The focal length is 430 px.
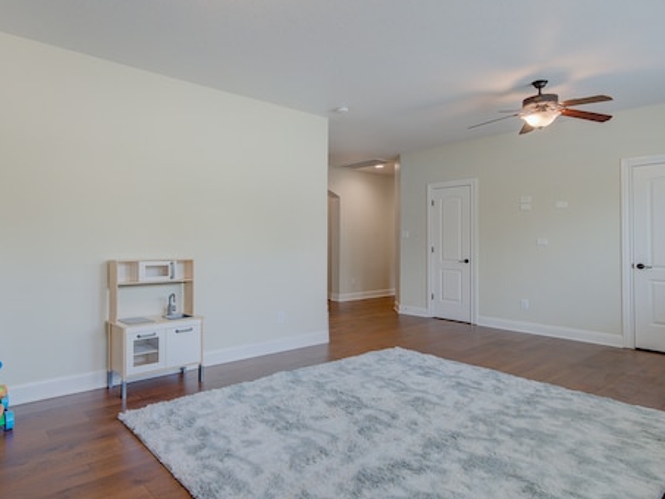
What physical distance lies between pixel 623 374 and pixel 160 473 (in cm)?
421

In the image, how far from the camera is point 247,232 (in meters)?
4.52

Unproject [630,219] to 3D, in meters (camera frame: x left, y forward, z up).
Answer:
(-3.43, 5.48, 0.37)

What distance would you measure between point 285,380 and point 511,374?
2090 millimetres

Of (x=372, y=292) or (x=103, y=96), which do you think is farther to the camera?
(x=372, y=292)

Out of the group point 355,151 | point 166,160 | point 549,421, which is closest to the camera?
point 549,421

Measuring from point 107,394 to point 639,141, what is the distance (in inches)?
244

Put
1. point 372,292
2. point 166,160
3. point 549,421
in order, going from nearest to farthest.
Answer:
point 549,421 < point 166,160 < point 372,292

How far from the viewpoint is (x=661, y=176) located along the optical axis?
5286mm

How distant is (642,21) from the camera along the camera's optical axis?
317cm

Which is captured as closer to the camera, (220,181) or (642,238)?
(220,181)

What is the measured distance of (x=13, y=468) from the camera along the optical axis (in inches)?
86.2

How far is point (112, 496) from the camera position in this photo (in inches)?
79.9

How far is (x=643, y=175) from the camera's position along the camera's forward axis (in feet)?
17.6

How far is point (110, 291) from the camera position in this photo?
11.1 ft

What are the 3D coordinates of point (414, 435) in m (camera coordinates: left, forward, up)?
(-0.49, 2.84, -1.16)

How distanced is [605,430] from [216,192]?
3.58 meters

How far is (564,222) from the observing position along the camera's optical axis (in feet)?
19.5

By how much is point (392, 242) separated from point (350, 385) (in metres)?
6.48

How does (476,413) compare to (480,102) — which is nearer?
(476,413)

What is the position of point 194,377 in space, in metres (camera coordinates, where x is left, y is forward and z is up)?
(1.26, 3.80, -1.16)

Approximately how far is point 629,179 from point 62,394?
6.33 m

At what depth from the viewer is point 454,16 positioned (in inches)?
117
